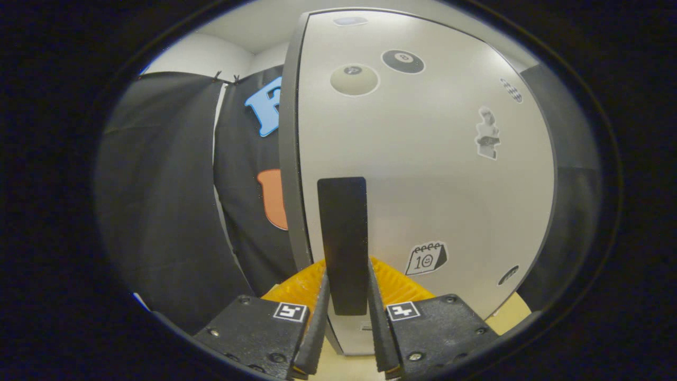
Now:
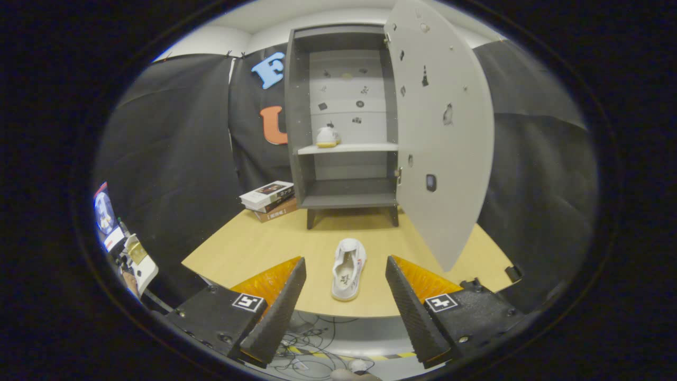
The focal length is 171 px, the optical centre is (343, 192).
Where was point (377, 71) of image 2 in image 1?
hidden
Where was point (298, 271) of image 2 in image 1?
moved
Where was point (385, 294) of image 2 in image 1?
out of view
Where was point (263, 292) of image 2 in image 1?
on the gripper
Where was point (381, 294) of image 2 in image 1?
out of view
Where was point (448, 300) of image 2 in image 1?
on the gripper
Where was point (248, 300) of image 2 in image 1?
on the gripper
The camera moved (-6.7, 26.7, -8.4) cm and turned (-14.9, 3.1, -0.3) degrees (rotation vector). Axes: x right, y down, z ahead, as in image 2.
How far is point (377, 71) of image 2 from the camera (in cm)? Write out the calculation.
Match in image 1: hidden, so can't triangulate
Depth by eye ≈ 60.5 cm
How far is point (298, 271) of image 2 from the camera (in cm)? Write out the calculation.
Match in image 1: it moved, so can't triangulate
Depth by eye ≈ 12.3 cm
